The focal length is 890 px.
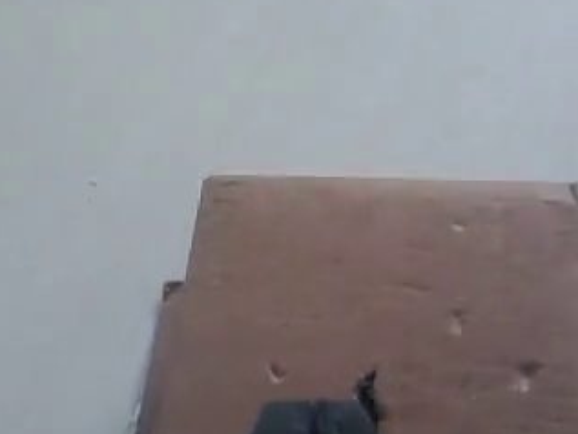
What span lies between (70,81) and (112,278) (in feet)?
0.419

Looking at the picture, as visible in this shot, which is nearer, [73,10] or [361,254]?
[361,254]

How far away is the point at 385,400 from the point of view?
283mm

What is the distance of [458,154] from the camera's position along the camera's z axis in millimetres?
431

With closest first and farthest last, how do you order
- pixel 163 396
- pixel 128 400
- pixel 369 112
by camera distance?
pixel 163 396 < pixel 128 400 < pixel 369 112

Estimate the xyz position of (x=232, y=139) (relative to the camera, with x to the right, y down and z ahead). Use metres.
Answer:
(-0.029, -0.040, 0.467)

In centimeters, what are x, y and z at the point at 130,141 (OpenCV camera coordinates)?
(-8.5, -4.0, 48.3)

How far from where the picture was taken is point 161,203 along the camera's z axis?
0.462 m

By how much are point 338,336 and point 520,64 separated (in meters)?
0.212

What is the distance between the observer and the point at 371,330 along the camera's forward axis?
29.3 cm

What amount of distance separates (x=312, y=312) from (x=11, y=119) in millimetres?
279

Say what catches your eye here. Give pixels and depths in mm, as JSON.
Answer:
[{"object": "box", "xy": [464, 289], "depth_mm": 291}]

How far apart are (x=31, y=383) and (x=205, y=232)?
165 millimetres

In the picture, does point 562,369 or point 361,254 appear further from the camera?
point 361,254

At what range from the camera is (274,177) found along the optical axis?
326 mm

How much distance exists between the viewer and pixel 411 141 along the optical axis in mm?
440

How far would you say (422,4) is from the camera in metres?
0.473

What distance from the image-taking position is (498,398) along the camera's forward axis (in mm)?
275
